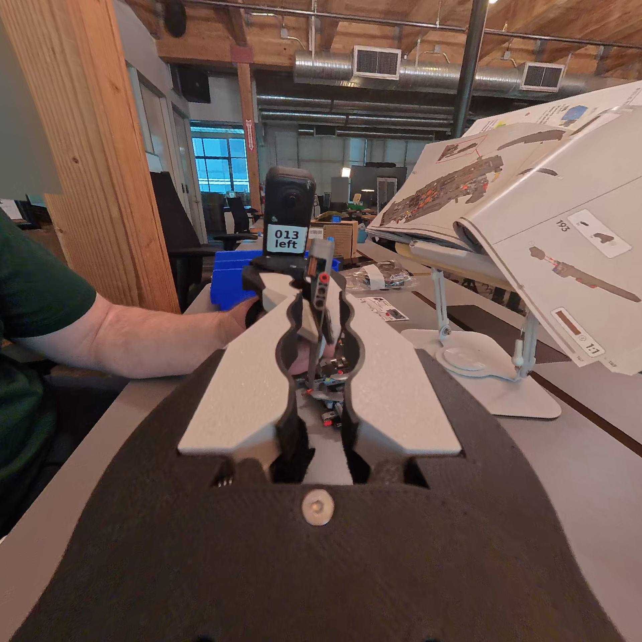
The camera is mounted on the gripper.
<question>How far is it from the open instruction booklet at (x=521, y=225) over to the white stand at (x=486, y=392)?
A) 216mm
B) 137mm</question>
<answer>A</answer>
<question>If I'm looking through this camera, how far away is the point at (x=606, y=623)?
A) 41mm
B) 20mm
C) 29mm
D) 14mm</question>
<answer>A</answer>
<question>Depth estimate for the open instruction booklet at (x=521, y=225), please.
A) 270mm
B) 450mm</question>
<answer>A</answer>
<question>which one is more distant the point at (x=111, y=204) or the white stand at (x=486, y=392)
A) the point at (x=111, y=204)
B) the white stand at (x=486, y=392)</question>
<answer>A</answer>
